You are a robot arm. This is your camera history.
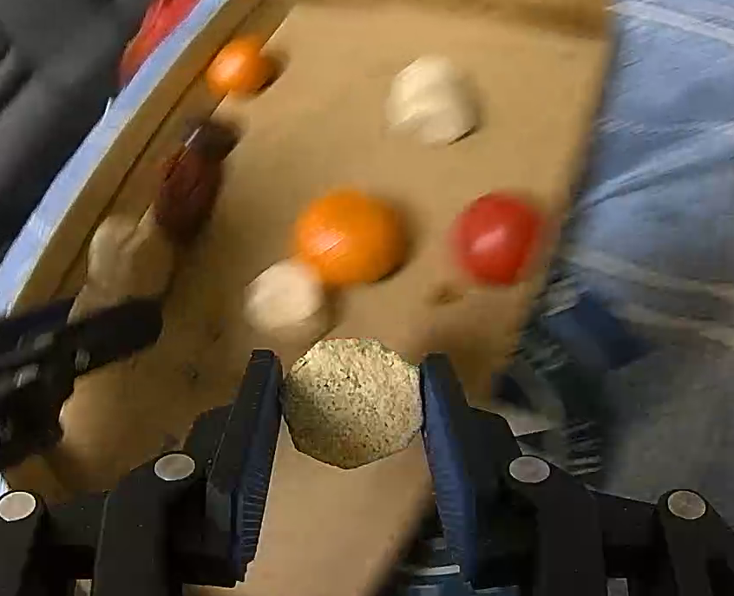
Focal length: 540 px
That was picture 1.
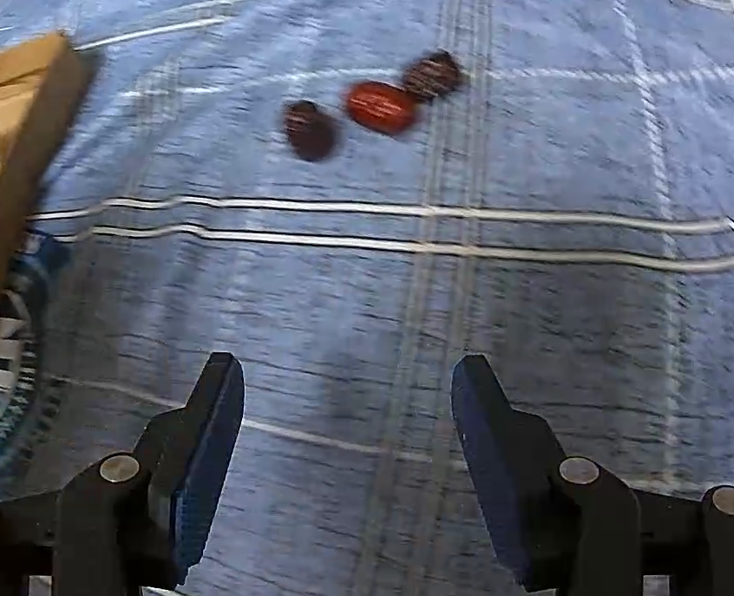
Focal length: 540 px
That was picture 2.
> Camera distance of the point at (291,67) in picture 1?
Roughly 26.6 centimeters from the viewpoint.
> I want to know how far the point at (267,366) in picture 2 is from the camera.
Somewhere near 18.5 centimeters.
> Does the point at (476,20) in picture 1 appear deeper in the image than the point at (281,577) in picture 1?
Yes
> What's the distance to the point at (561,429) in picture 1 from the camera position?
It's about 16.3 centimeters away.
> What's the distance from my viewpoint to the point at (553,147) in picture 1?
The point at (553,147) in picture 1 sits about 19.8 centimeters away.
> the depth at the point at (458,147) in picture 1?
Maybe 21.2 centimeters.
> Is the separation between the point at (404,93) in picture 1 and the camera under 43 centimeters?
Yes
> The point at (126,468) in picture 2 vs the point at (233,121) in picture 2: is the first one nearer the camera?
Yes
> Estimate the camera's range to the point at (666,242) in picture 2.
The point at (666,242) in picture 2 sits about 16.3 centimeters away.
